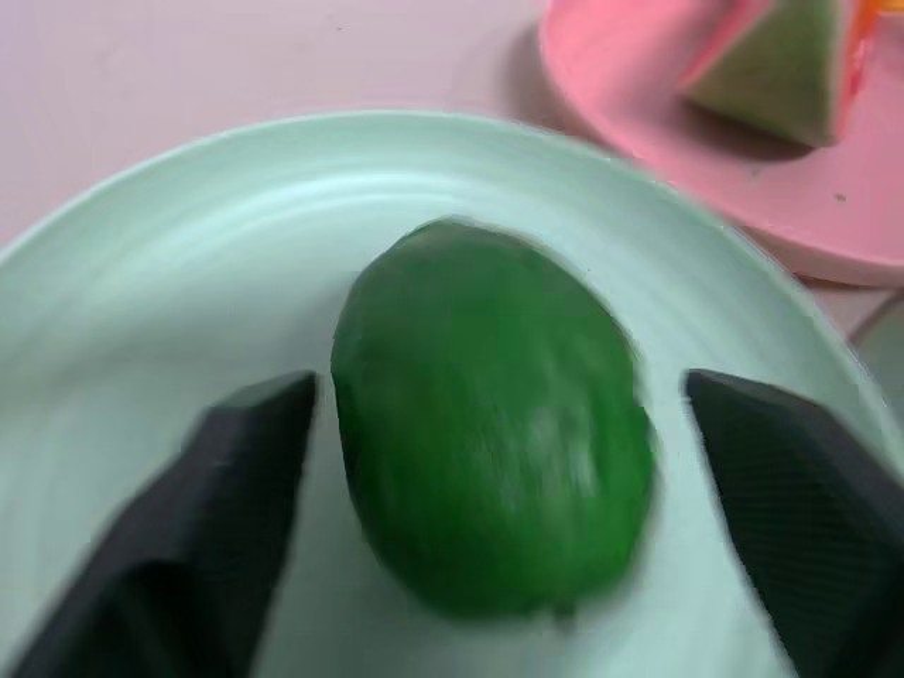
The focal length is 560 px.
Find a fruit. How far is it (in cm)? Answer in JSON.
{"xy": [489, 432], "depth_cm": 7.8}
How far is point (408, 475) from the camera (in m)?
0.081
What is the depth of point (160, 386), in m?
0.137
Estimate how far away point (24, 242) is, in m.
0.137
